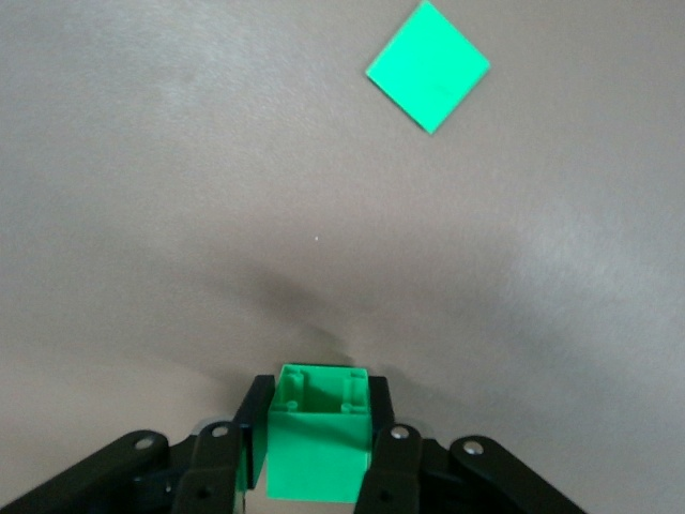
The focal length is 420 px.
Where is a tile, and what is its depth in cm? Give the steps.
Position in the image: (428, 66)
Edges: (396, 103), (458, 32)
Size in the image = √((458 − 396)² + (103 − 32)²) = 94 px
Actual size ≈ 3.2 cm
Distance = focal length × actual size ÷ size in the image = 420 × 3.2 ÷ 94 = 14.3 cm
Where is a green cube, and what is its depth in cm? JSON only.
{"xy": [318, 433], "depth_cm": 12.9}
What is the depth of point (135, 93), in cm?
14.7
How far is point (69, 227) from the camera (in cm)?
15.6
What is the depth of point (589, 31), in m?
0.144
